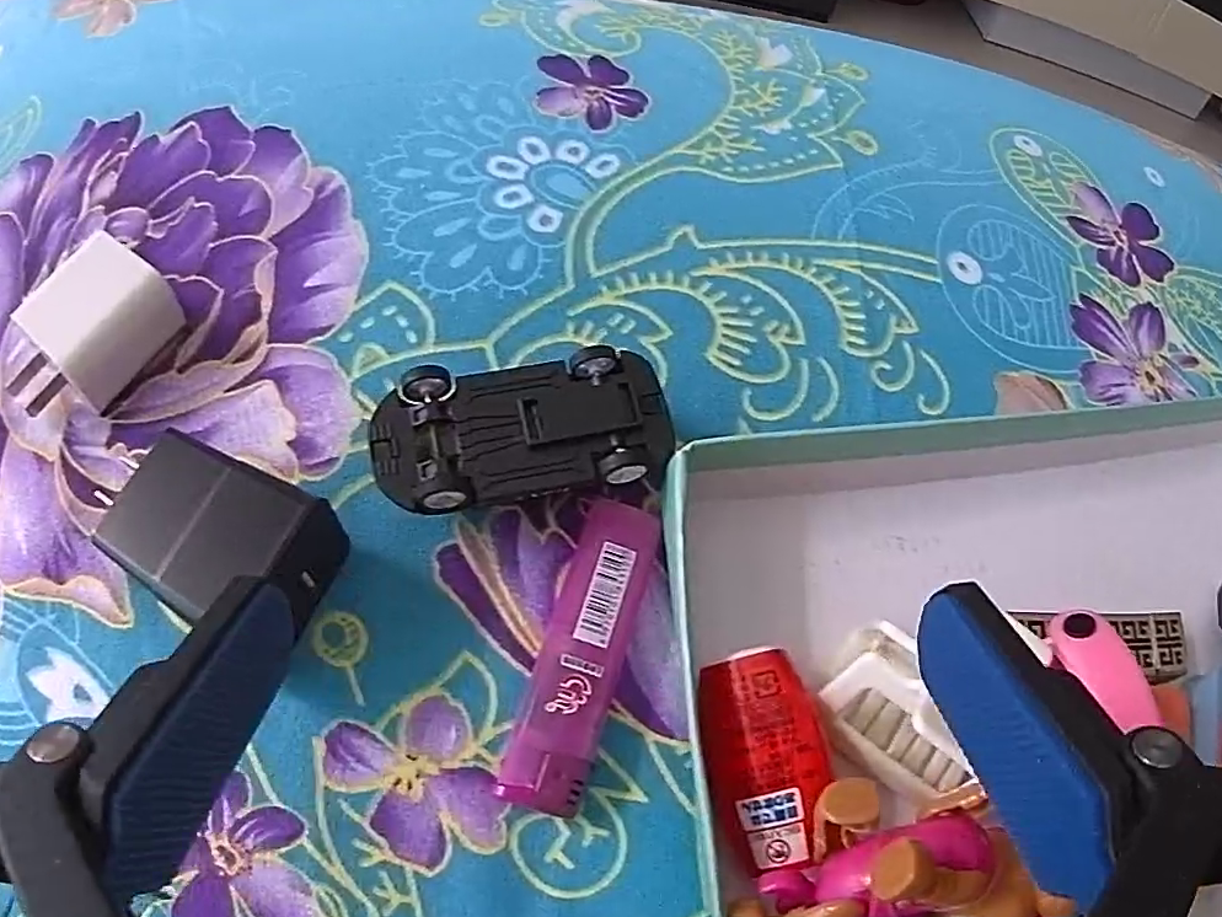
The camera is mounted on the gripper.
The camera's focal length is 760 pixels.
Query: If this image were displayed mirrored, would the white charger show up on the left or right half?
Result: Right.
Query: If the image is turned a quarter turn counterclockwise, does the white charger end up higher or lower than the black toy car?
Result: Lower.
Query: Turn the image a quarter turn anticlockwise: which of the white charger or the purple tube is then nearer the right-hand edge?
Result: The purple tube.
